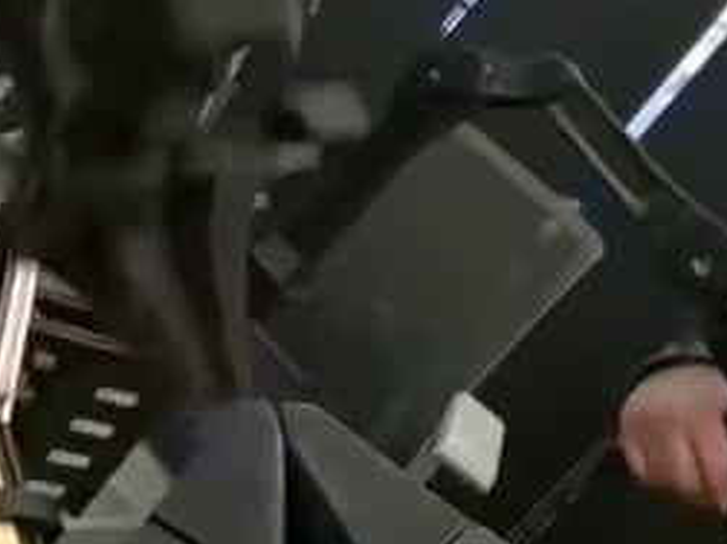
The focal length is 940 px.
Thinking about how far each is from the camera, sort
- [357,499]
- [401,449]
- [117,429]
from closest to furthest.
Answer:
[357,499]
[117,429]
[401,449]

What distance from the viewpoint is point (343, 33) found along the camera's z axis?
12.600 feet

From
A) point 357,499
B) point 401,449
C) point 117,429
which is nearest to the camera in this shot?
point 357,499

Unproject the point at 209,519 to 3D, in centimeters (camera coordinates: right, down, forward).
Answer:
(-1.2, 2.0, 7.3)

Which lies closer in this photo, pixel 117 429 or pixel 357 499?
pixel 357 499

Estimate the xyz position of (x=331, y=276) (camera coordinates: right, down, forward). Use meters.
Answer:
(-0.075, 0.009, 1.980)

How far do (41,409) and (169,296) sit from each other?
609 millimetres

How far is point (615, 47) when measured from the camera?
118.07 inches

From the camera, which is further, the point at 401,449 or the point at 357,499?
the point at 401,449

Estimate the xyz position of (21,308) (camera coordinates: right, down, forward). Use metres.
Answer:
(-0.279, 0.030, 0.730)

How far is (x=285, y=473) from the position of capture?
3.40 inches

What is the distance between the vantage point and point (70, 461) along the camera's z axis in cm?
89.4

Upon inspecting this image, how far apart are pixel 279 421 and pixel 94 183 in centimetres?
19.6

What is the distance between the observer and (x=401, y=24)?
11.992ft

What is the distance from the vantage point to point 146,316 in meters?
0.285

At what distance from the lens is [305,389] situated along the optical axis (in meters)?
2.006

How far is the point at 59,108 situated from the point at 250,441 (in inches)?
8.69

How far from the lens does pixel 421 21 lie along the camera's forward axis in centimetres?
357.3

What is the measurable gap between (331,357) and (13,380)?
1288mm

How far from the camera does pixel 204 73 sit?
28.1 centimetres

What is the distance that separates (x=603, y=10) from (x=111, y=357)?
8.422 feet

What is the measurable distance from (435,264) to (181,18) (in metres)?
1.579
